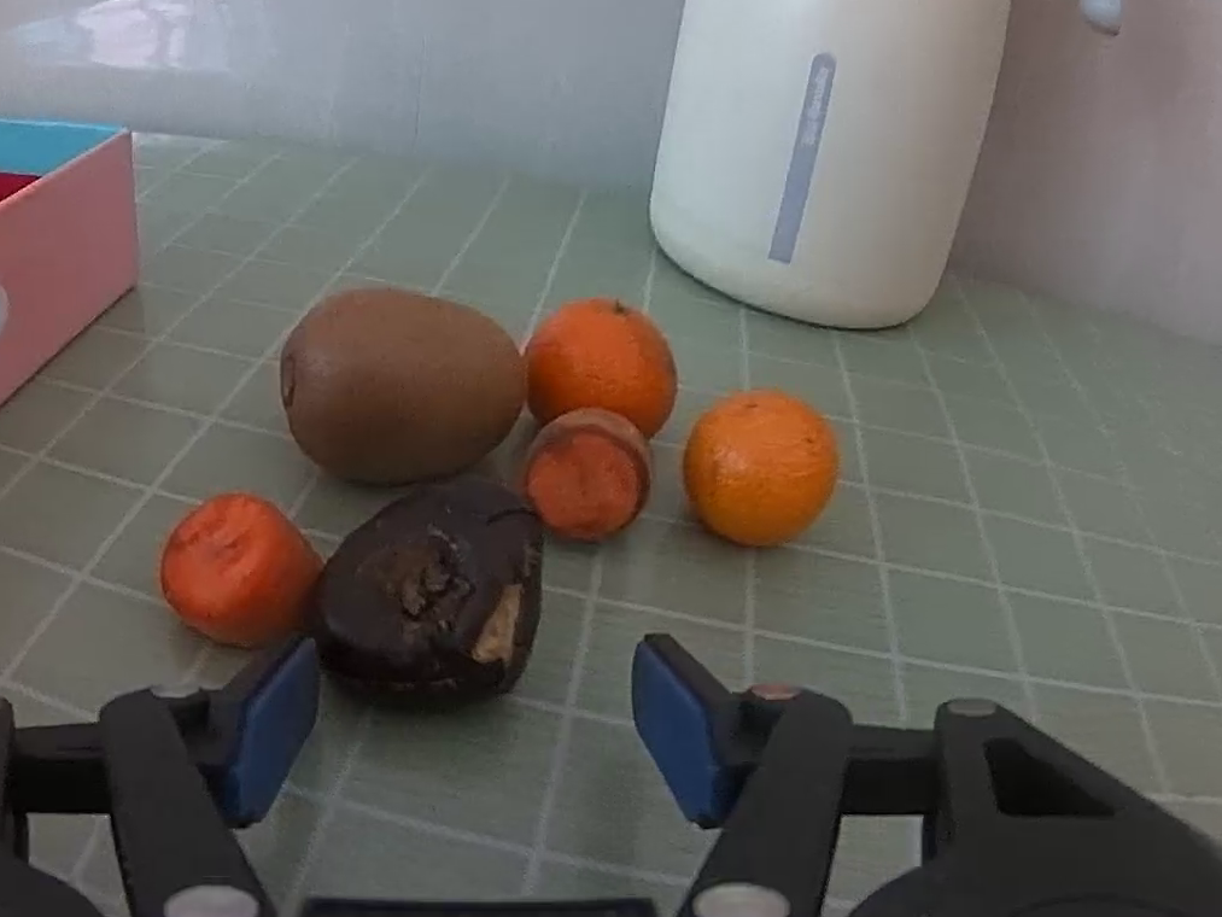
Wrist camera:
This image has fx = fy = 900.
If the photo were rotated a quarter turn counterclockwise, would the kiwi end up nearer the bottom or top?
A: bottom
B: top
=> A
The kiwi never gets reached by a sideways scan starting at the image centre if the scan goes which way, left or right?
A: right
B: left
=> A
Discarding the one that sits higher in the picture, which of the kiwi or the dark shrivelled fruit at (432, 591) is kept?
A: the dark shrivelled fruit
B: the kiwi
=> A
